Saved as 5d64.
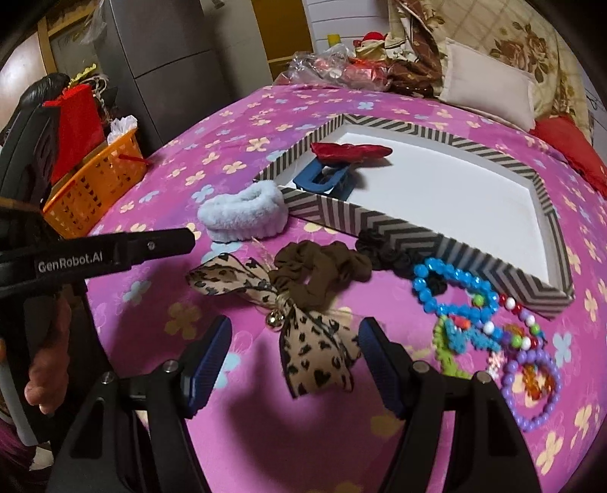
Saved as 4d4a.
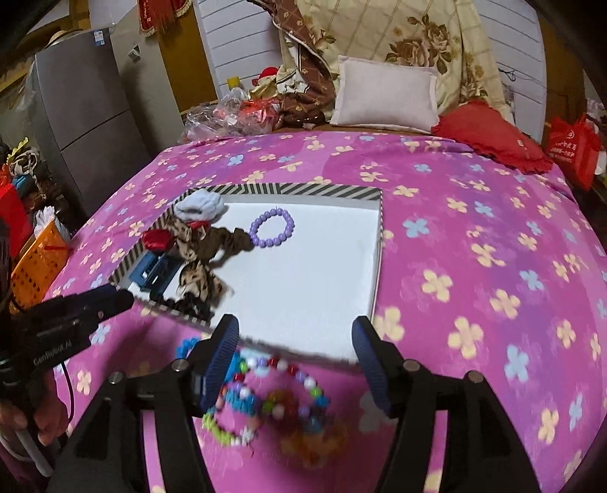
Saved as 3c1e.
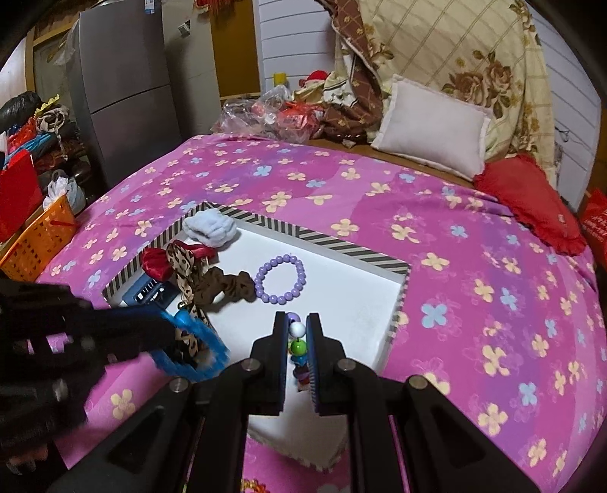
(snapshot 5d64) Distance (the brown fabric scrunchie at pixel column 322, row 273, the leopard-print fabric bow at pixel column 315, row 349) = 0.049 m
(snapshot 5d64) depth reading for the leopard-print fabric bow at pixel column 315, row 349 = 0.116 m
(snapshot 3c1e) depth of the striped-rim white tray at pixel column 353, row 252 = 0.275 m
